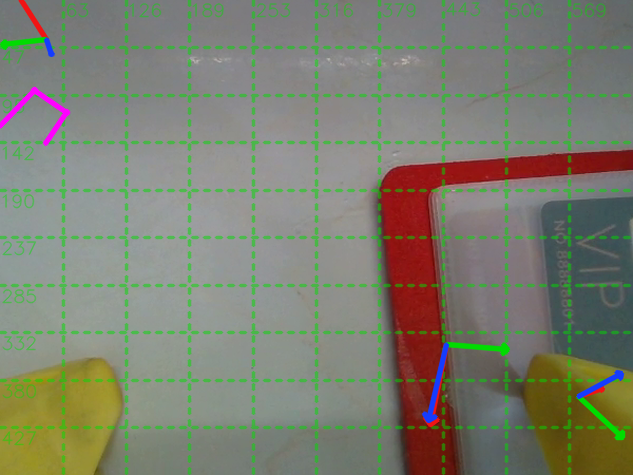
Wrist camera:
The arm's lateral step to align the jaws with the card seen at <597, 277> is 0.070 m right.
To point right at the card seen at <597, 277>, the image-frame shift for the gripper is up.
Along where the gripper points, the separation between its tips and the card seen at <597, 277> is 0.018 m.
